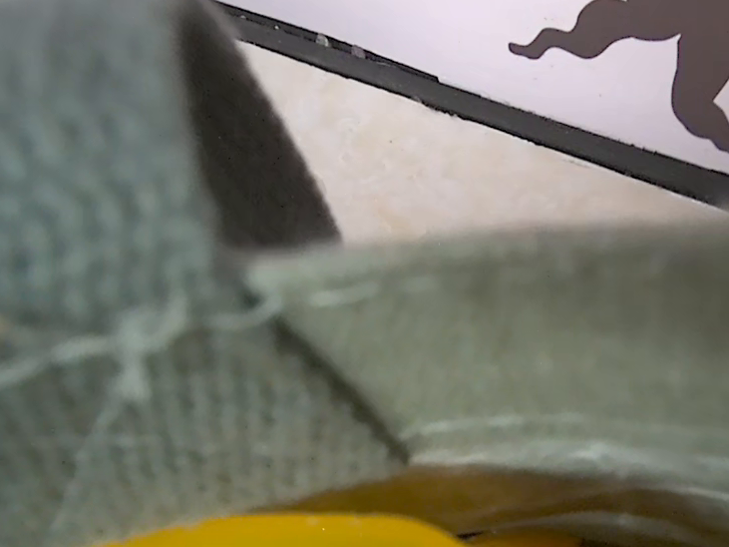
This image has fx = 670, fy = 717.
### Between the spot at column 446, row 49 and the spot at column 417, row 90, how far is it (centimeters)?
roughly 3.5cm

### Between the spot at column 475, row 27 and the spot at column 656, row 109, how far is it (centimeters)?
roughly 13.9cm

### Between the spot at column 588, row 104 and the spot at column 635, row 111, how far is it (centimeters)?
roughly 3.5cm

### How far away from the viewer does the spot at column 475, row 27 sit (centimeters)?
Maybe 48.6cm.

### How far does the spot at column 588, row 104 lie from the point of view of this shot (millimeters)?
It's 457mm away.

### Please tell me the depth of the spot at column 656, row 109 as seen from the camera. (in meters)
Roughly 0.422m.

